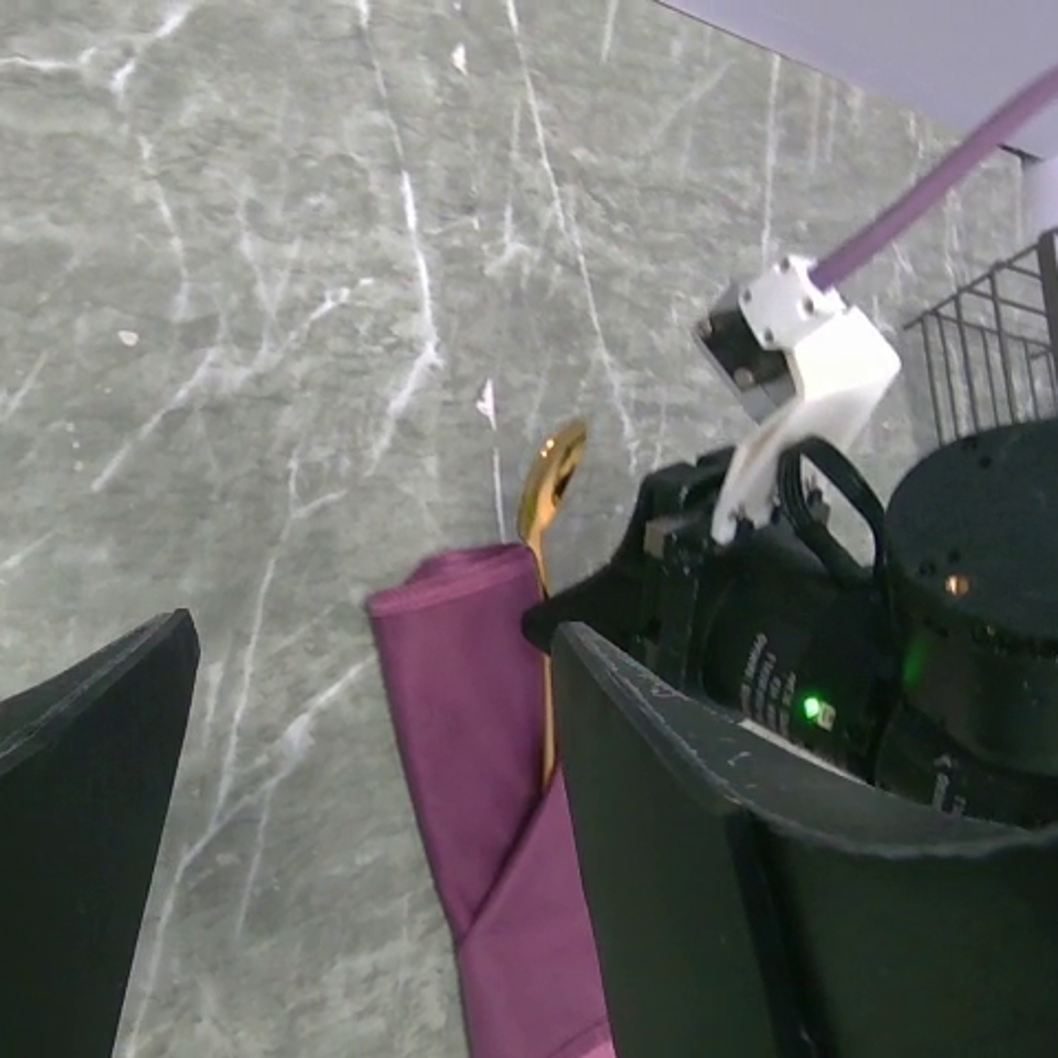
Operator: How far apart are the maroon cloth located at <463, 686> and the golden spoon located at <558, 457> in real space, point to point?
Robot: 0.112 metres
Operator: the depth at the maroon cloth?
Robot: 0.387 metres
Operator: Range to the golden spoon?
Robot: 0.349 metres
